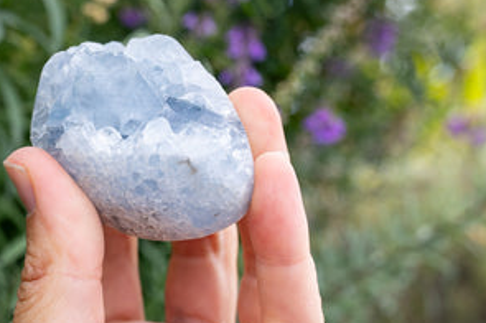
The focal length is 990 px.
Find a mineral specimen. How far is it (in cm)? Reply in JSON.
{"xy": [145, 137], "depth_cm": 22.5}
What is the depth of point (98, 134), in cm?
22.9
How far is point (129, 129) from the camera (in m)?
0.23
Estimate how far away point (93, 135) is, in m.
0.23
